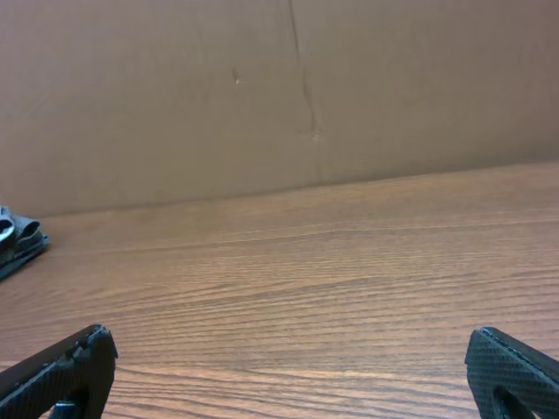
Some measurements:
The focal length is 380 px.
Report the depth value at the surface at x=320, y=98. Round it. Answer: The surface at x=320, y=98 sits about 22 inches away.
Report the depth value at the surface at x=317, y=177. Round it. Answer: The surface at x=317, y=177 sits about 25 inches away.
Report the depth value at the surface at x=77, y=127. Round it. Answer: The surface at x=77, y=127 sits about 27 inches away.
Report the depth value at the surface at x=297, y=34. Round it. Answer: The surface at x=297, y=34 sits about 20 inches away.
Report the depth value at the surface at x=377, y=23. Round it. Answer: The surface at x=377, y=23 sits about 20 inches away.
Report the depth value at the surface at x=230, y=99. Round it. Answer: The surface at x=230, y=99 sits about 23 inches away.
